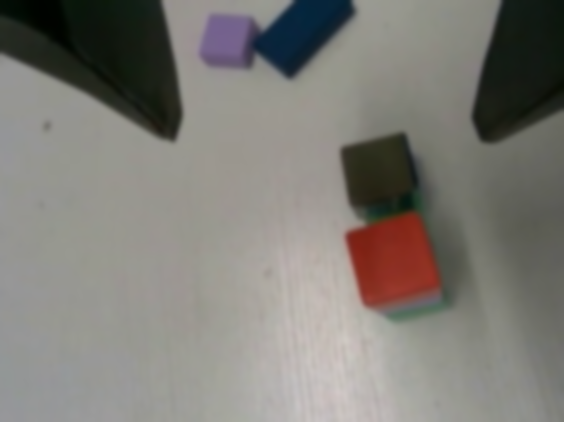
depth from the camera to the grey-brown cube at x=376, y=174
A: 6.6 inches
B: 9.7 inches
B
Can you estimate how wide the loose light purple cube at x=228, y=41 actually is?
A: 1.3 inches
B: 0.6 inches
A
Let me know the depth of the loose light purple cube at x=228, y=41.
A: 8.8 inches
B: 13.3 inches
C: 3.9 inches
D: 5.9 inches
B
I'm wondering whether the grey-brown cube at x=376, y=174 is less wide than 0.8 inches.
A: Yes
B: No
B
